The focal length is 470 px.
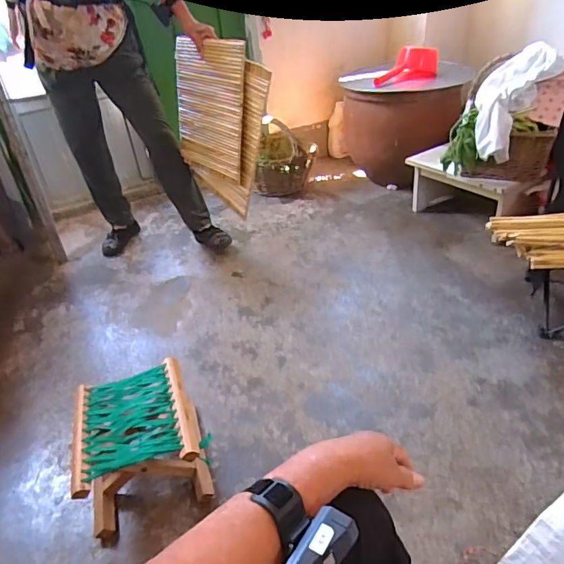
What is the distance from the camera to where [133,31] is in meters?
1.464

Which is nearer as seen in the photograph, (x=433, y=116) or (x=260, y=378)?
(x=260, y=378)

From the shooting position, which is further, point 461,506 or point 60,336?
point 60,336

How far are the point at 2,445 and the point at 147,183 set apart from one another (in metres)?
1.387

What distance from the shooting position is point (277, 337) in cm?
137.5

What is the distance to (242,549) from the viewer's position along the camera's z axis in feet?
1.176

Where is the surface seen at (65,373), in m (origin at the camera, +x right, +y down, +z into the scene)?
(-0.624, 0.264, 1.349)

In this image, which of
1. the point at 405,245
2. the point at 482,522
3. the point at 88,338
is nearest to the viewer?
the point at 482,522

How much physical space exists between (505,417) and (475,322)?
337mm

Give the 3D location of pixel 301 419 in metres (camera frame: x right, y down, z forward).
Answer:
(0.048, 0.334, 1.133)

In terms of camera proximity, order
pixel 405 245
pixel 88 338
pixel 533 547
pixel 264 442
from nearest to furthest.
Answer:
1. pixel 533 547
2. pixel 264 442
3. pixel 88 338
4. pixel 405 245

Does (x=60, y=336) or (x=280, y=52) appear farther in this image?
(x=280, y=52)

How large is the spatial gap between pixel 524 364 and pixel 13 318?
158.0 cm

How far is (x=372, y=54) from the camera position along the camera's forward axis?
2.257 metres

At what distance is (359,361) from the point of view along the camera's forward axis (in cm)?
127.8

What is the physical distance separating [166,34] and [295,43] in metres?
0.822

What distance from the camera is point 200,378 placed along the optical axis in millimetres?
1273

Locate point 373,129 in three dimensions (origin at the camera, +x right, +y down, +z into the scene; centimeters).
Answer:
(38.8, -64.7, 198.7)

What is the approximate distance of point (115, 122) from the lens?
2059 millimetres

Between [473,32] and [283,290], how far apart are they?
1497 millimetres

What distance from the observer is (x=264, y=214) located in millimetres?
2040

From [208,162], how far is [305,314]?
581mm

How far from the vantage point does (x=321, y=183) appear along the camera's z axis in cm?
222.5
